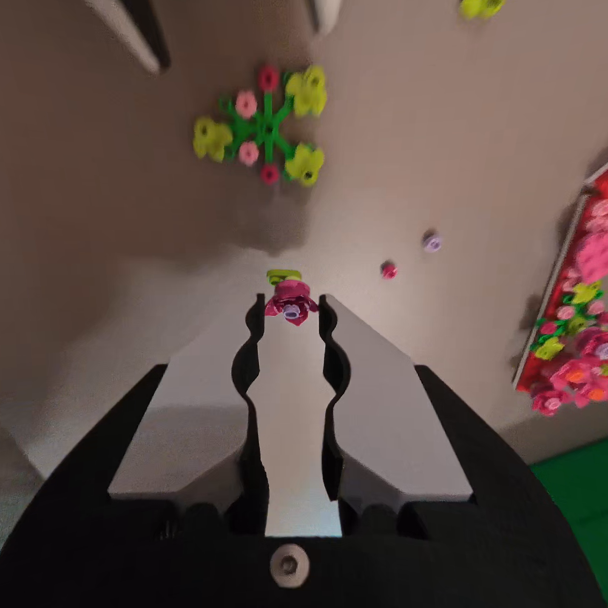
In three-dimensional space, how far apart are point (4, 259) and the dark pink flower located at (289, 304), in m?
0.137 m
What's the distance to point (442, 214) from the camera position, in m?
0.168 m
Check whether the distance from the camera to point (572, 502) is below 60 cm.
yes
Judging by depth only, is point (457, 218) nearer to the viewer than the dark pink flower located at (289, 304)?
no
